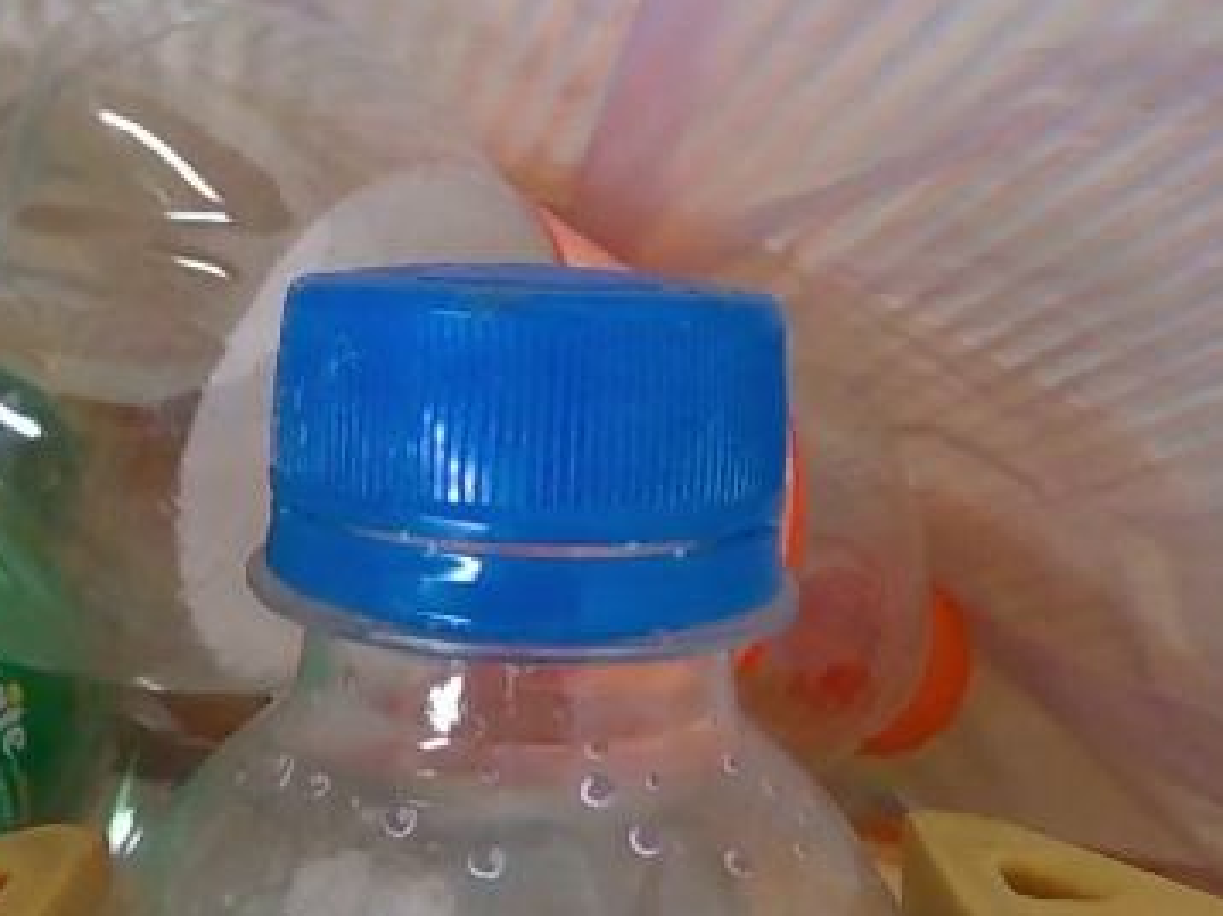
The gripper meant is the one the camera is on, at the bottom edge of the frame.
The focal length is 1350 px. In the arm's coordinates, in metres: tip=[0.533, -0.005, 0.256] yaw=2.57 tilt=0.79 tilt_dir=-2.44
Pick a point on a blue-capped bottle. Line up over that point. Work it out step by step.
Blue-capped bottle: at (517, 473)
Going straight down, the gripper lands at: (500, 880)
Offset right in the image: about -0.008 m
Offset up in the image: about 0.022 m
Image right, in the arm's axes = (cos(yaw), sin(yaw)) = (cos(2.57), sin(2.57)) = (-0.841, 0.541)
Image up, in the arm's axes = (-sin(yaw), cos(yaw)) = (-0.541, -0.841)
Move = offset right * image right + offset up * image up = -0.008 * (-0.841, 0.541) + 0.022 * (-0.541, -0.841) = (-0.005, -0.023) m
New position = tip + move = (0.533, -0.005) + (-0.005, -0.023) = (0.528, -0.028) m
Length of the move = sqrt((-0.005)^2 + (-0.023)^2) = 0.024 m
Lined up already (within 0.02 m)? 0.024 >= 0.02, so no
